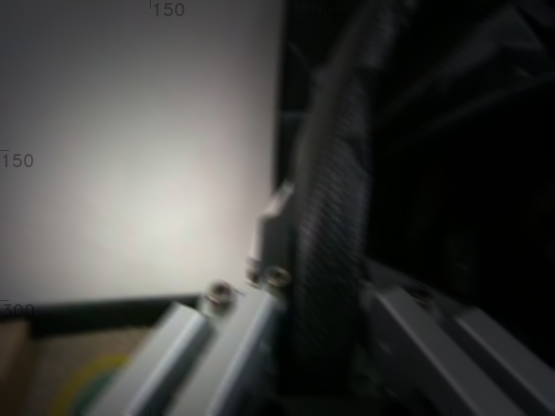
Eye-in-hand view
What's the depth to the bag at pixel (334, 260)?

Roughly 8.2 cm

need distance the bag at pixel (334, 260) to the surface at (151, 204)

Roughly 38.6 cm

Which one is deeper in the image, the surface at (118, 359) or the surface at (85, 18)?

The surface at (118, 359)

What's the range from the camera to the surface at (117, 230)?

Roughly 41.6 cm

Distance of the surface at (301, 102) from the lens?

Roughly 36.6 cm

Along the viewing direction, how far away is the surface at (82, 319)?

Roughly 45.8 cm

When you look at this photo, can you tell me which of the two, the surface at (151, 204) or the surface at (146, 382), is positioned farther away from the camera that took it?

The surface at (151, 204)

